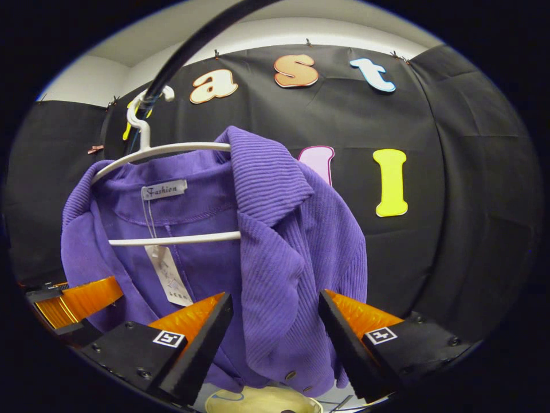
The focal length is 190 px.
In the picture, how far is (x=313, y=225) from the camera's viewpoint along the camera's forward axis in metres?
0.15

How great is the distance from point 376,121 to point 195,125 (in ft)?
2.41

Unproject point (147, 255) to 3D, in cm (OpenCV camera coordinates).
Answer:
(-14.0, 6.0, 15.7)

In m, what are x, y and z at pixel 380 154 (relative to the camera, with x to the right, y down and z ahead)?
(0.394, -0.222, 0.574)

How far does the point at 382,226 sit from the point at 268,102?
69.8 centimetres

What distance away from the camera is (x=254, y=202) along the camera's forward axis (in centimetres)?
11.9

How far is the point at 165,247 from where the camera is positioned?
0.15m

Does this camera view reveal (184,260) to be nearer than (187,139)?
Yes

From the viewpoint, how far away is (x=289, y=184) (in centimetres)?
13.2

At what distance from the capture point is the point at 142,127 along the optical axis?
0.415 ft

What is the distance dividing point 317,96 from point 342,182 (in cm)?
41.1

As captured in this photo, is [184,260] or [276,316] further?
[184,260]

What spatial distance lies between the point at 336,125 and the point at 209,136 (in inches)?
19.17

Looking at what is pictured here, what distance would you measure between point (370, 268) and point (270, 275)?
679mm

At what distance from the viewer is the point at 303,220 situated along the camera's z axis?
145mm

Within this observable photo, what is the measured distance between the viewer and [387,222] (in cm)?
59.7

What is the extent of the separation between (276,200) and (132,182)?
155 millimetres

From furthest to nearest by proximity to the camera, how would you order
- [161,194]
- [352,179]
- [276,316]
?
1. [352,179]
2. [161,194]
3. [276,316]

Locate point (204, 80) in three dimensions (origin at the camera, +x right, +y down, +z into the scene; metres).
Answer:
(-0.328, -0.677, 0.612)

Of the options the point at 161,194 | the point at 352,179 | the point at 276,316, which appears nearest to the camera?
the point at 276,316

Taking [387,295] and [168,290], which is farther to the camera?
[387,295]

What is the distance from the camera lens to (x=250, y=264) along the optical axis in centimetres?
11.3

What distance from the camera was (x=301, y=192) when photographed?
0.13 m
